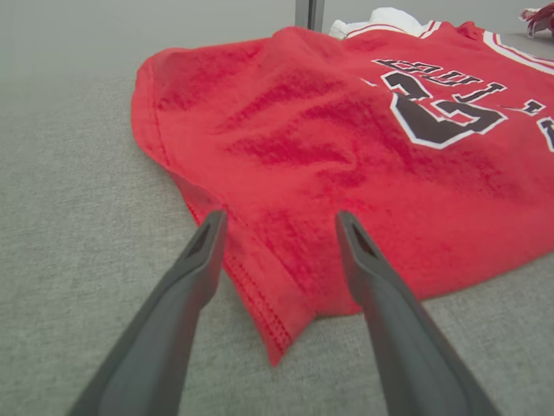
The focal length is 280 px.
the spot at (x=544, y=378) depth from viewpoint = 10.0 cm
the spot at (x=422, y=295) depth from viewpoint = 12.1 cm
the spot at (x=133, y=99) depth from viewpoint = 20.8 cm
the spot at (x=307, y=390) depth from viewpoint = 10.1 cm
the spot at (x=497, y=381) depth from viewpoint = 10.0 cm
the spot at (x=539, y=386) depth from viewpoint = 9.8 cm
